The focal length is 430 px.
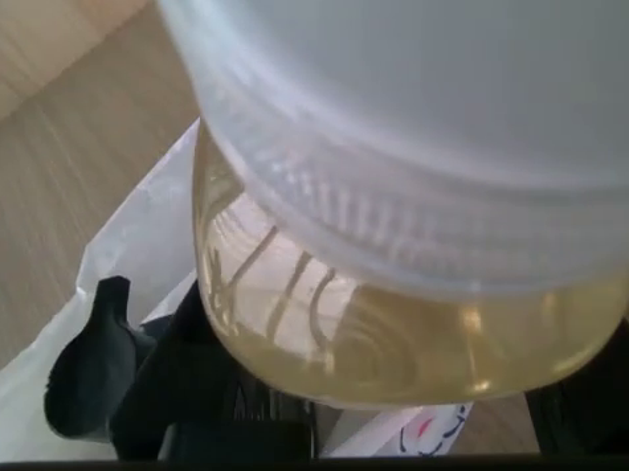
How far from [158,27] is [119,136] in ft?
0.54

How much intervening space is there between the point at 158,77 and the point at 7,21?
0.532 ft

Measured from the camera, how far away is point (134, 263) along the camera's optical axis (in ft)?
0.89

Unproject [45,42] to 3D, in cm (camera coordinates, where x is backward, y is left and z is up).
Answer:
(-47.0, 28.4, 20.4)

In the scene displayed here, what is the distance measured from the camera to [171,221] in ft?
0.90

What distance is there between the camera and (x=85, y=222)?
0.35m

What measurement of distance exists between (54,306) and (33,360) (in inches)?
3.51

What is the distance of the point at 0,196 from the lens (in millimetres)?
410

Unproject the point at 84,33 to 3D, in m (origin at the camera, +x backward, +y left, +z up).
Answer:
(-0.484, 0.252, 0.222)

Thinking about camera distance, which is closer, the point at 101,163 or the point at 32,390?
the point at 32,390

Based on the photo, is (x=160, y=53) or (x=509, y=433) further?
(x=160, y=53)

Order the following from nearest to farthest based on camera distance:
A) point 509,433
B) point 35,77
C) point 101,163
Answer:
point 509,433, point 101,163, point 35,77

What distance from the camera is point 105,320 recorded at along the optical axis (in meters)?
0.13

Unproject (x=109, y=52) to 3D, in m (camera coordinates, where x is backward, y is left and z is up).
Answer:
(-0.488, 0.226, 0.203)

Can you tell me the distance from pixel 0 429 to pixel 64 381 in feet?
0.46

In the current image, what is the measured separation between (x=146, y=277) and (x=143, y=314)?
0.02 m

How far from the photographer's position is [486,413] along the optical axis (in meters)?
0.20

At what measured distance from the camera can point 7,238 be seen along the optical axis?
37.3 centimetres

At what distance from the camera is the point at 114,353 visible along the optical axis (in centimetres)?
12.0

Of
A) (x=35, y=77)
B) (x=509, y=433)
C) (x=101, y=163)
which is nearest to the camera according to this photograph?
(x=509, y=433)

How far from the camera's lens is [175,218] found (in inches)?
10.78

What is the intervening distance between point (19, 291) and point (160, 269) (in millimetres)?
142
